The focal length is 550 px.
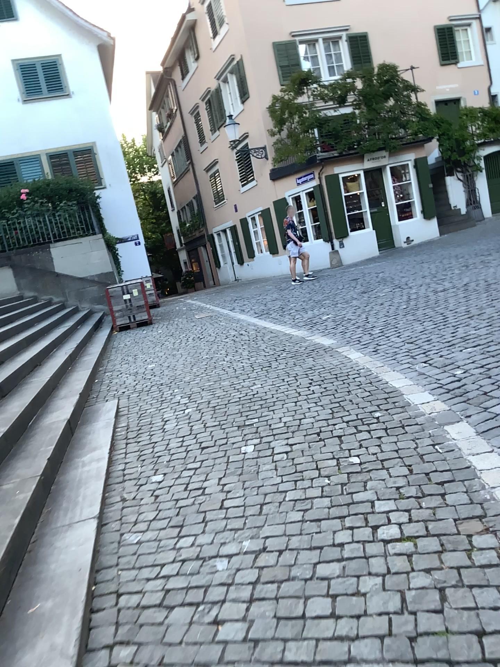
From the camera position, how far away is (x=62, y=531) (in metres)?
2.74

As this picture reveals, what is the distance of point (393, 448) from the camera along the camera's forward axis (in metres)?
3.08

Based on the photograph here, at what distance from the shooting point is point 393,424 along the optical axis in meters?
3.42

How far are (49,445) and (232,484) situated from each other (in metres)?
1.55

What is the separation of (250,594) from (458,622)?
2.39 feet

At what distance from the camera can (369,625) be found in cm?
177

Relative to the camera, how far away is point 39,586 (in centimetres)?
228

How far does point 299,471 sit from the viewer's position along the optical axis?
3016mm

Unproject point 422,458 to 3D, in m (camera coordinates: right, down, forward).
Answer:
(0.90, 0.69, 2.88)

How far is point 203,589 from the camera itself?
2.14 m

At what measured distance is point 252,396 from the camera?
182 inches

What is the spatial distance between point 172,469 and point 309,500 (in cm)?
106

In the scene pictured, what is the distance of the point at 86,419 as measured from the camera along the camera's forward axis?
4.69m

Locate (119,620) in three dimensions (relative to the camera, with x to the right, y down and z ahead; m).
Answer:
(-0.48, 1.09, 2.05)

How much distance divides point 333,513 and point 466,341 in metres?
2.86

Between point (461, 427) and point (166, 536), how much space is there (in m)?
1.75

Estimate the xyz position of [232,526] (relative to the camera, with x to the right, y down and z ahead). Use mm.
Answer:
(-79, 926, 2561)
